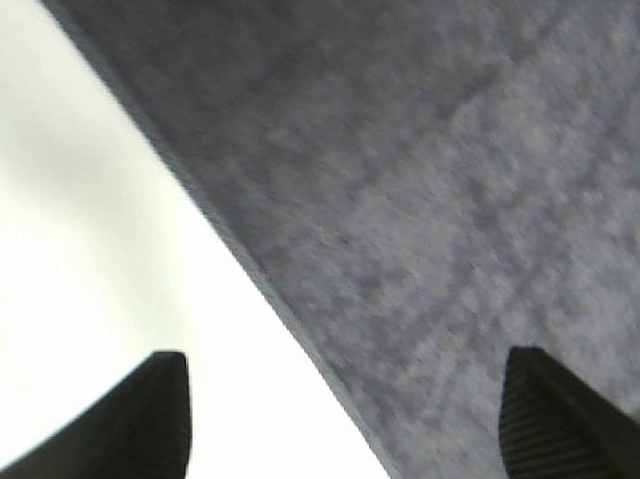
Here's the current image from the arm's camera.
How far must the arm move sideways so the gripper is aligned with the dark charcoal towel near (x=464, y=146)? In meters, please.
0.050 meters right.
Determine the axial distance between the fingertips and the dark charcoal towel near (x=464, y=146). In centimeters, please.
15.7 centimeters.
